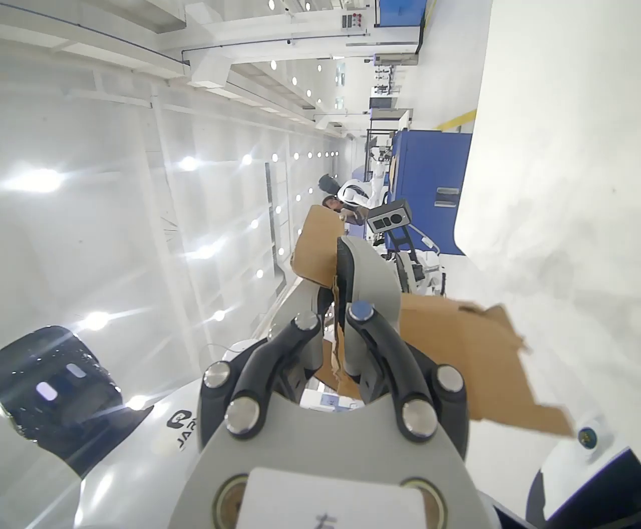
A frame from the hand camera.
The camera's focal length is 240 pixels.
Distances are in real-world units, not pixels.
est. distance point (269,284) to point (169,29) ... 4.91m
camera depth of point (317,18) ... 3.57m
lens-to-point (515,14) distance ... 0.43m
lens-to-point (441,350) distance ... 0.14m
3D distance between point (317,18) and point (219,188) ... 3.17m
